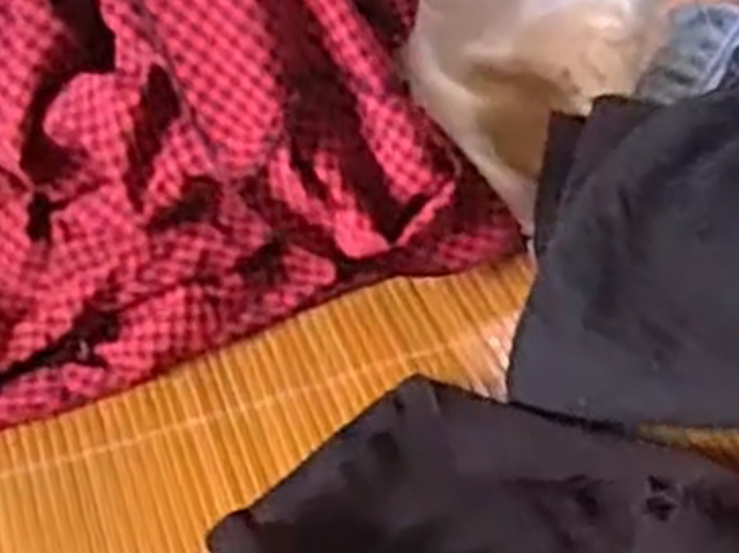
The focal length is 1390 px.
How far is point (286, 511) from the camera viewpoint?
0.494 metres

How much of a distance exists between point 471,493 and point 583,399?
0.053 m

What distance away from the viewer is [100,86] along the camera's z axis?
52.8 cm

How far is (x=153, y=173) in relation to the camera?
529 millimetres

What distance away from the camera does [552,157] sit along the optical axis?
1.894ft

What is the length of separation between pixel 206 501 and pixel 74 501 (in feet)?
0.167

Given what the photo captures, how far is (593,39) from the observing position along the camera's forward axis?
22.71 inches

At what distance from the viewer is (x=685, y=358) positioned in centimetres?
48.9

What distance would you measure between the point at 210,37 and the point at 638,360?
0.192 meters

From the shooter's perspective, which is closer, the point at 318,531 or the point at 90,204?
the point at 318,531

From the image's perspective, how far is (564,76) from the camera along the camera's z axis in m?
0.573

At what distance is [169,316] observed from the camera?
56.5cm

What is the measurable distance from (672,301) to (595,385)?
4.4 cm

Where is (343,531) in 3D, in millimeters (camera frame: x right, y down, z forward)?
(-9, 90, 488)

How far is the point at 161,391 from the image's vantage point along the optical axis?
1.834ft

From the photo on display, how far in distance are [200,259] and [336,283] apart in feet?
0.190

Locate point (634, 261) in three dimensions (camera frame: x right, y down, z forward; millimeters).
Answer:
(100, -6, 516)

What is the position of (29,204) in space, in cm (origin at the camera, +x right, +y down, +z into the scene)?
(-13.5, -2.9, 56.8)

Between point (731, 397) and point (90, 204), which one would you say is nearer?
point (731, 397)

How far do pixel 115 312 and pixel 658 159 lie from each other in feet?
0.741
